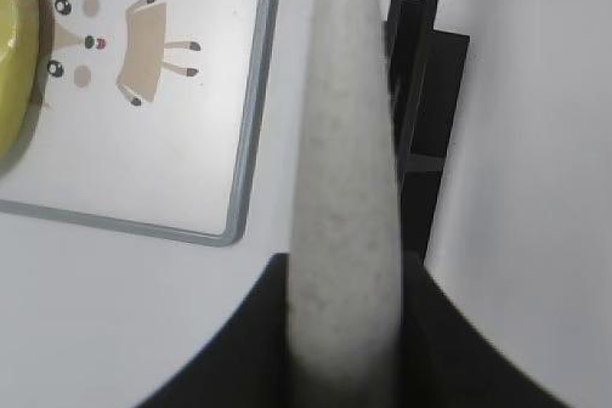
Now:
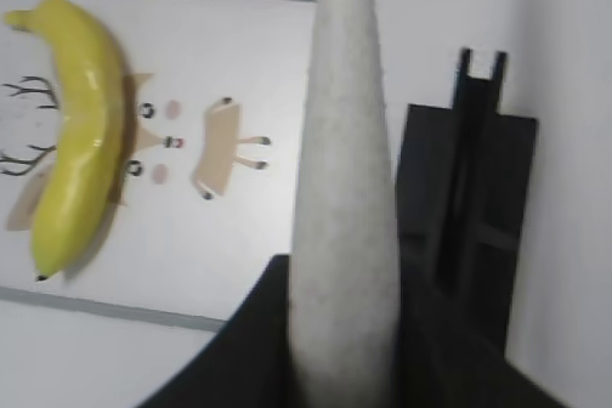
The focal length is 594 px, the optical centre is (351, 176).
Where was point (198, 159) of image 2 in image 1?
[123, 62]
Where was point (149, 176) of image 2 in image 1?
[71, 78]
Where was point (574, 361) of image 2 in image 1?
[483, 264]
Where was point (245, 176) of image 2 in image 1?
[175, 83]
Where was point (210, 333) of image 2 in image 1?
[144, 236]
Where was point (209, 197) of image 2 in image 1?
[137, 103]
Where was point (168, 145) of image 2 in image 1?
[88, 45]
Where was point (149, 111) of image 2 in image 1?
[65, 6]
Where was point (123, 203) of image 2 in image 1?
[45, 104]
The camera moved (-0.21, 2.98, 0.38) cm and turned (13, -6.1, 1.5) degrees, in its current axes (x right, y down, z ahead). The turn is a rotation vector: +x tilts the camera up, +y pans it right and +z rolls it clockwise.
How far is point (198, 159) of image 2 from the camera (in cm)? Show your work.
Same point in image 1: (123, 62)
Lens distortion: small
With the camera's turn undone = (123, 62) rotated by (-13, 6.1, -1.5) degrees = (195, 205)
Disparity in y = 205 − 159 = 46 px
Pixels from centre = 205 − 176 = 29 px
Depth = (focal length × move down − pixels from centre × move ahead) ÷ disparity = (594 × 2.98 − 29 × 0.38) ÷ 46 = (1770.12 − 11.02) ÷ 46 = 1759.1 ÷ 46 = 38.2 cm
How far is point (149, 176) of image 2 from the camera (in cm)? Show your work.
Same point in image 1: (71, 78)
Lens distortion: small
With the camera's turn undone = (71, 78) rotated by (-13, 6.1, -1.5) degrees = (147, 221)
Disparity in y = 221 − 176 = 45 px
Pixels from centre = 221 − 176 = 45 px
Depth = (focal length × move down − pixels from centre × move ahead) ÷ disparity = (594 × 2.98 − 45 × 0.38) ÷ 45 = (1770.12 − 17.1) ÷ 45 = 1753.02 ÷ 45 = 39.0 cm
